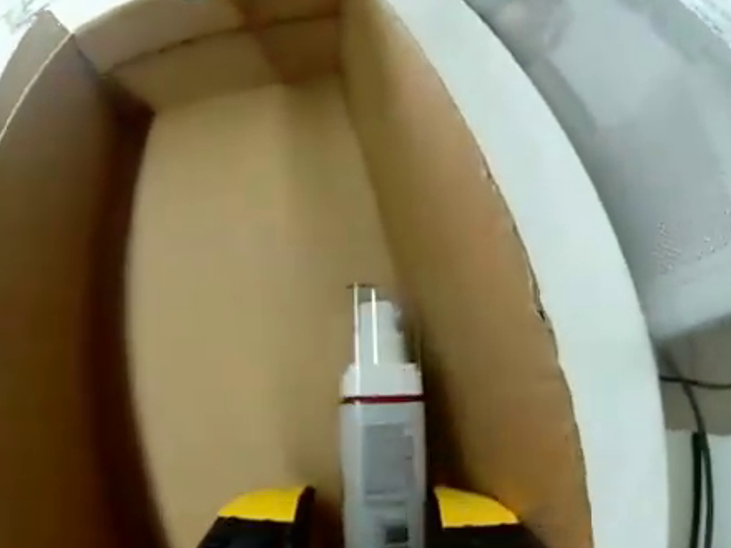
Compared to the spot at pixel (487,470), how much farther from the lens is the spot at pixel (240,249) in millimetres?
around 63 millimetres

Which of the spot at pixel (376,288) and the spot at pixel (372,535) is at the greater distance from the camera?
the spot at pixel (376,288)

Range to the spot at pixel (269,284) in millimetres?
around 147 millimetres

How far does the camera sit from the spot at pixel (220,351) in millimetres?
around 134 millimetres

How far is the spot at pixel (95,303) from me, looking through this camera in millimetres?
around 131 millimetres

